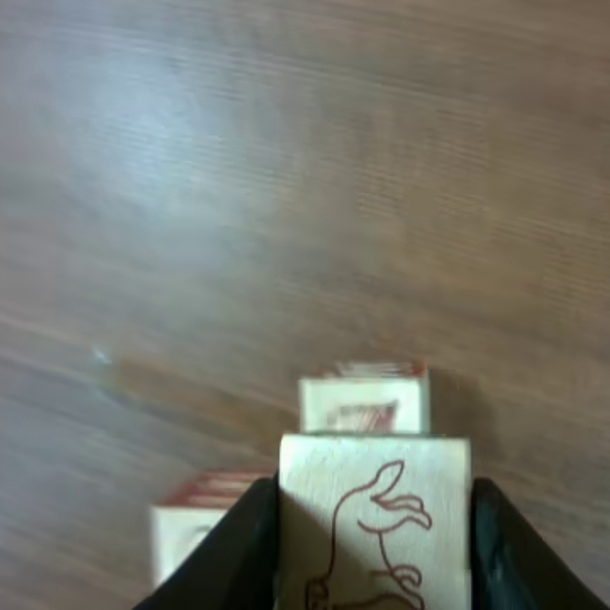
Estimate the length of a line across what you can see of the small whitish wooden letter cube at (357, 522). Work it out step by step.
Actual size ~ 2.8 cm
Opposite edges: (282, 522), (466, 522)
Apparent size = 466 - 282 = 184 px
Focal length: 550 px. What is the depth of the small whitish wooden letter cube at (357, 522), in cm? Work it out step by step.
Distance = focal length * actual size / apparent size = 550 * 2.8 / 184 = 8.4 cm
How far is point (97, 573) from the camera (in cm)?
18.1
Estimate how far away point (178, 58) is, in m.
0.170
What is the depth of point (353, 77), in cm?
16.2
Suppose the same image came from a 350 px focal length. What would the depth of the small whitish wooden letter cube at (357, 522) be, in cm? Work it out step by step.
Distance = focal length * actual size / apparent size = 350 * 2.8 / 184 = 5.3 cm
